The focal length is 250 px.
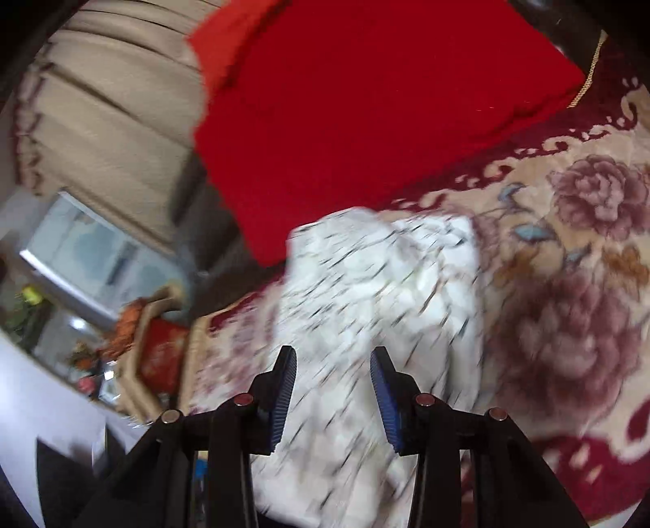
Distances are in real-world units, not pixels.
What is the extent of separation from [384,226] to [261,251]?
46.3 centimetres

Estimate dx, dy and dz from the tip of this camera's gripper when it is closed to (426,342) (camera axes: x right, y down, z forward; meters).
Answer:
(0.064, 0.002, 0.027)

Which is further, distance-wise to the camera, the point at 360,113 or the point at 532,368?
the point at 360,113

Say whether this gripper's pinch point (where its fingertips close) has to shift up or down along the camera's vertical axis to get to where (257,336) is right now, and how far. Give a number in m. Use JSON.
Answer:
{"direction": "down", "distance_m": 0.070}

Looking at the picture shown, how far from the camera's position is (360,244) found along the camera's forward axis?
0.722 ft

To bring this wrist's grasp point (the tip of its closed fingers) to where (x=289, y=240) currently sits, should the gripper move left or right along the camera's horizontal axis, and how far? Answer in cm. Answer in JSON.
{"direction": "left", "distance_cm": 9.5}

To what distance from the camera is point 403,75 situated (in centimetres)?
29.4

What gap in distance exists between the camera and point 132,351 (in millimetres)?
670

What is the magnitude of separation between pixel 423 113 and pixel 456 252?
288 millimetres

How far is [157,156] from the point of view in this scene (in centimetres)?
76.9

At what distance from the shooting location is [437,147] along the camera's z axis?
13.06 inches

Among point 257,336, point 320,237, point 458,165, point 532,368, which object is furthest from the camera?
point 257,336

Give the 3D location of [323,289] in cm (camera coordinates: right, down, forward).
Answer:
(-0.6, 0.4, 24.3)

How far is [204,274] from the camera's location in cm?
95.5

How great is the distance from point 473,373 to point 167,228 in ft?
4.663

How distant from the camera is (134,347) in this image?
0.676m

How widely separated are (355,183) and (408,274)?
1.034ft

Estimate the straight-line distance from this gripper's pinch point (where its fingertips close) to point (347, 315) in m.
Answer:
0.077

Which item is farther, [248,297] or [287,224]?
[248,297]

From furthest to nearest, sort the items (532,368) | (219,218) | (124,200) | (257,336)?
(124,200) > (219,218) > (257,336) > (532,368)

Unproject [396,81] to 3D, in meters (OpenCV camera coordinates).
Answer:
(0.111, -0.344, 0.306)

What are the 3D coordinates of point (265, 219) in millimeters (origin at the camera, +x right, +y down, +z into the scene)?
(-156, -158, 577)

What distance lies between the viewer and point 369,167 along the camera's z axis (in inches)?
16.27

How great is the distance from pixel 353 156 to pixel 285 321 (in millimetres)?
325

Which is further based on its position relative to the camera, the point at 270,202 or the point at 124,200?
the point at 124,200

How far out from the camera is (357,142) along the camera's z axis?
401 mm
